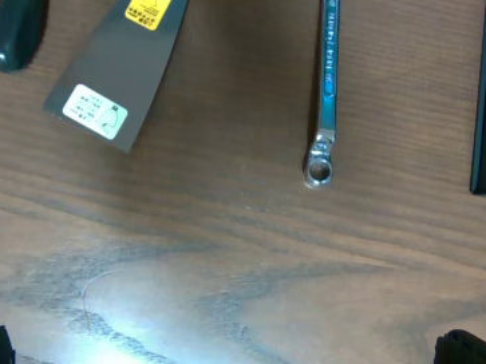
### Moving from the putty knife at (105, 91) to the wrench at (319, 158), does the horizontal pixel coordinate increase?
yes

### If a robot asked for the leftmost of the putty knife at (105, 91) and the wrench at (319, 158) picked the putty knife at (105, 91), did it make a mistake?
no

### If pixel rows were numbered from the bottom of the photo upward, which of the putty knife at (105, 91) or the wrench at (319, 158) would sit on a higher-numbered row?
the putty knife

